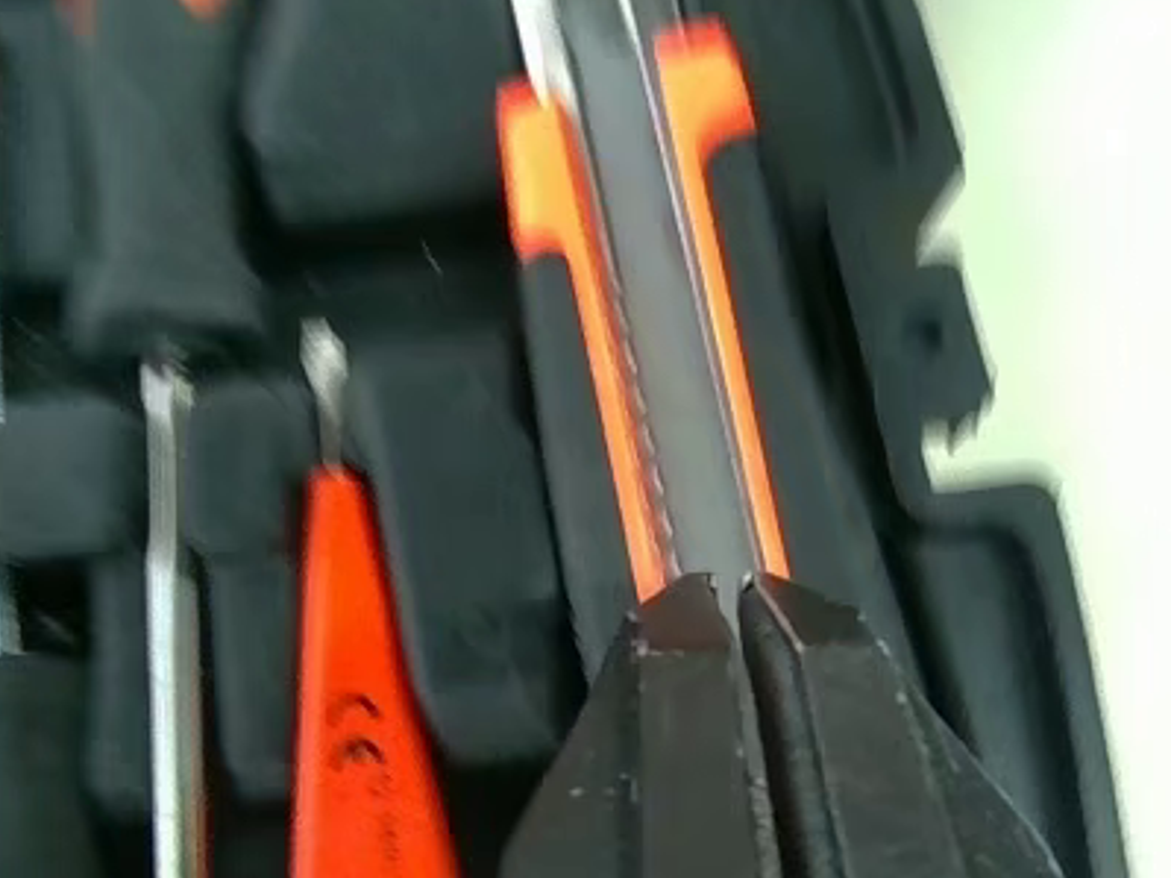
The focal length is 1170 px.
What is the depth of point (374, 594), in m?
0.133
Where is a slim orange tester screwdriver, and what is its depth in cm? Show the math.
Pixel: (365, 876)
Edge pixels: (293, 775), (437, 766)
Span in the image = sqrt((437 - 293)**2 + (775 - 766)**2) = 144 px
Physical span ~ 1.6 cm
Depth = focal length * physical span / span in the image = 1170 * 1.6 / 144 = 13.0 cm
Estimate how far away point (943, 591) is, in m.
0.127
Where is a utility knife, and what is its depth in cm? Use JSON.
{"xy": [629, 289], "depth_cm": 13.5}
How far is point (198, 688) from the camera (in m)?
0.134
